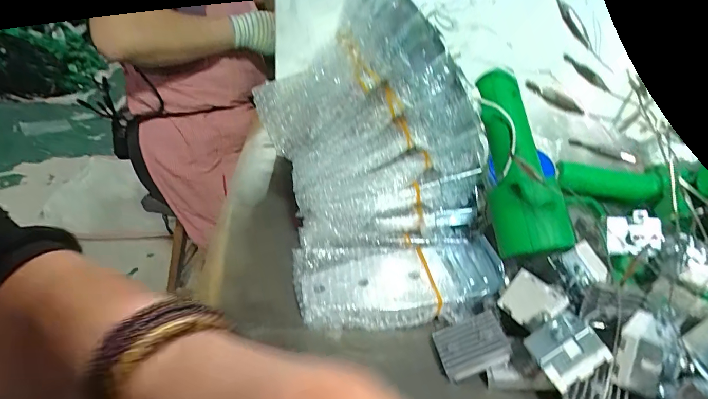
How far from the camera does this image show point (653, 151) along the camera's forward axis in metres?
0.454

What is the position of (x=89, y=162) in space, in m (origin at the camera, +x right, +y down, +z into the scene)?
(-1.127, -0.158, 1.709)

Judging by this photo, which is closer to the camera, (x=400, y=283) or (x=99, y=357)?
(x=99, y=357)

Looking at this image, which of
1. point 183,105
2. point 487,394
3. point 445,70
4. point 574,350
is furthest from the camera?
point 183,105

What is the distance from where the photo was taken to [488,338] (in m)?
0.267

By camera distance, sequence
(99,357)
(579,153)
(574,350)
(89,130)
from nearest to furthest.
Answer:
(99,357) < (574,350) < (579,153) < (89,130)

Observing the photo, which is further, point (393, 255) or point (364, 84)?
point (393, 255)

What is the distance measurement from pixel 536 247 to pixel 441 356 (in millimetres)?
100

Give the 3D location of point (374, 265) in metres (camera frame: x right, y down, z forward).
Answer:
(0.017, 0.054, 0.334)

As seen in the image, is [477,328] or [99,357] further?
[477,328]

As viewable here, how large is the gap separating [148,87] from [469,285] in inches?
26.92

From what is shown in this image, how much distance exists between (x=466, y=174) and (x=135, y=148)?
0.703 meters

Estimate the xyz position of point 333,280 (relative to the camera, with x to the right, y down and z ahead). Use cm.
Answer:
(-1.6, 6.4, 31.6)

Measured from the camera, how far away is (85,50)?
2.204m

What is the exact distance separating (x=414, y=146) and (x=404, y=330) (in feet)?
0.461

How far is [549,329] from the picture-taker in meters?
0.236

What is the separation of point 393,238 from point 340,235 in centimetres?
4.8

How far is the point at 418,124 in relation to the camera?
1.025 feet

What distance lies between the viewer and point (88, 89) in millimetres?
2423

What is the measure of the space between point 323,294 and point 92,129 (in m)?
2.120

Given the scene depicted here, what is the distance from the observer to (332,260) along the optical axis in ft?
1.101

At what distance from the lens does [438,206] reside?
1.139 feet

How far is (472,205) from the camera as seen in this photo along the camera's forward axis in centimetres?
34.9
